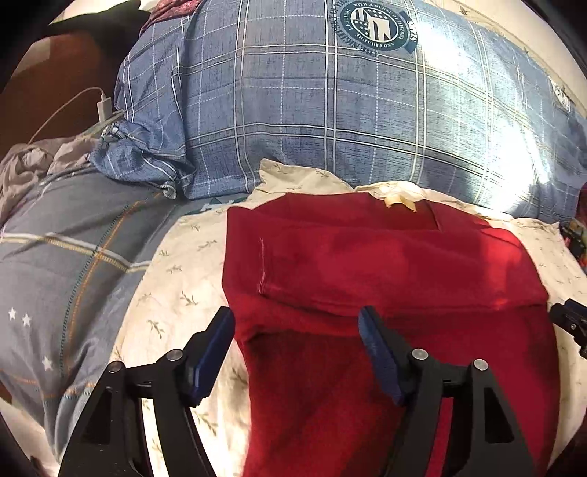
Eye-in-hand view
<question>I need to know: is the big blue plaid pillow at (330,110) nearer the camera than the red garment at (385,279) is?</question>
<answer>nope</answer>
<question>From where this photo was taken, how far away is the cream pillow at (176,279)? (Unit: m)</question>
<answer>0.223 m</answer>
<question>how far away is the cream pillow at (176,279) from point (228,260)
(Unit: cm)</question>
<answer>7.5 cm</answer>
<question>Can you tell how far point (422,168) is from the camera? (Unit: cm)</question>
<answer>31.9 cm</answer>
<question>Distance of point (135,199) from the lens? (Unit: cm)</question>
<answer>28.8 cm</answer>
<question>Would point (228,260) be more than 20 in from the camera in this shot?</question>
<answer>nope</answer>
